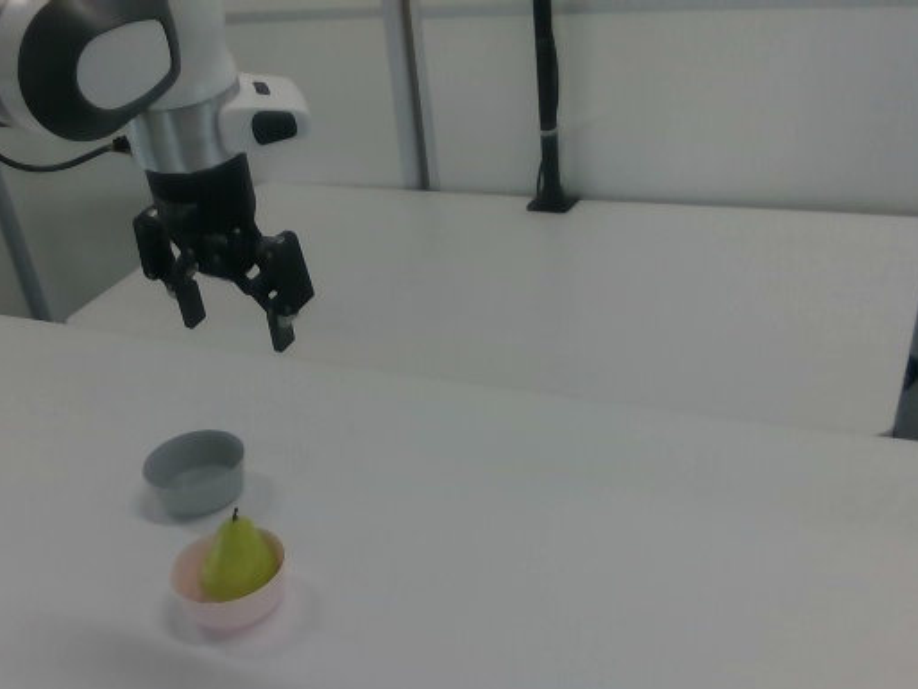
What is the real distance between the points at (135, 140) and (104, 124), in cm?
8.8
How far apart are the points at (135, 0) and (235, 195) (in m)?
0.169
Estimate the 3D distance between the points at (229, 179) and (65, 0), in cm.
18.3
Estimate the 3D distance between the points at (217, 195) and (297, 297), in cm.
10.1
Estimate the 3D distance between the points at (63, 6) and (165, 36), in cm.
6.7
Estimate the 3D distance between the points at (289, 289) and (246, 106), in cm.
13.9
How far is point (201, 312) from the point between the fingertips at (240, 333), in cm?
4.5
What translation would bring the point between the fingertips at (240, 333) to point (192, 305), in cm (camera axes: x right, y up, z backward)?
-4.1, 2.5, -0.6
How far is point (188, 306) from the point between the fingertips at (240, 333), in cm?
4.9
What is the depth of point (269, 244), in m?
0.811
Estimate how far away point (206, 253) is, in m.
0.847
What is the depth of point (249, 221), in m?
0.821
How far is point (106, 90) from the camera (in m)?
0.660
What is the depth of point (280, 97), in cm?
77.6
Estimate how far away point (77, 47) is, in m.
0.636
